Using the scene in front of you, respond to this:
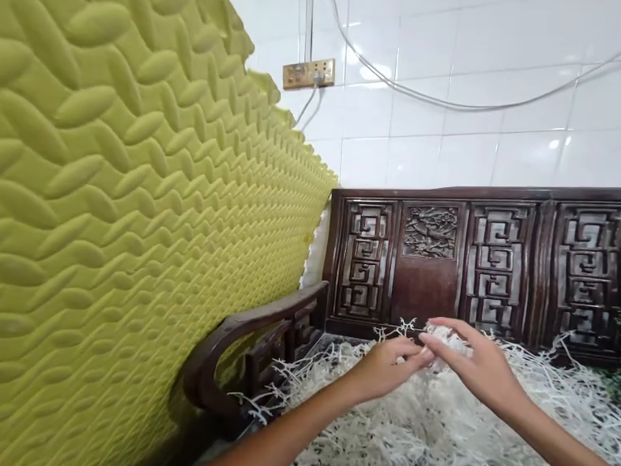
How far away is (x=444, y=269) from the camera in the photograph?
70.2 cm

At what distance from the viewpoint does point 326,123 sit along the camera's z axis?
0.847 meters

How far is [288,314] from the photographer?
0.588 m

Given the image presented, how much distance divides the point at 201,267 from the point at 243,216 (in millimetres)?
98

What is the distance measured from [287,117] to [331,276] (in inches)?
24.64

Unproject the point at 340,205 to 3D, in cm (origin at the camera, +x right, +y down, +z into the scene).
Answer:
(10.1, -12.0, 84.0)

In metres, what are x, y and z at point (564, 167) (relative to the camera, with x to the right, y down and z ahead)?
(0.686, -0.236, 0.618)

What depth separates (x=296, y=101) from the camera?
871 millimetres

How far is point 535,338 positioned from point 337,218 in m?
0.731

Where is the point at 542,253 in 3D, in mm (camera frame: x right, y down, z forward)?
(642, 73, 622)

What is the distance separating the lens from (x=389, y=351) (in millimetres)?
318

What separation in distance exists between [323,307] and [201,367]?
1.627 feet

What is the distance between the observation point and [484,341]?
0.909 feet

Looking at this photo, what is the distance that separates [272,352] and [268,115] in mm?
584

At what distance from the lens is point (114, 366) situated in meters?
0.220

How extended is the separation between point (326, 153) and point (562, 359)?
1037mm

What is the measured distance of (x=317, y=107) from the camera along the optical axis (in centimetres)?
85.2

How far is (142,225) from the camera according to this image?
0.566 ft
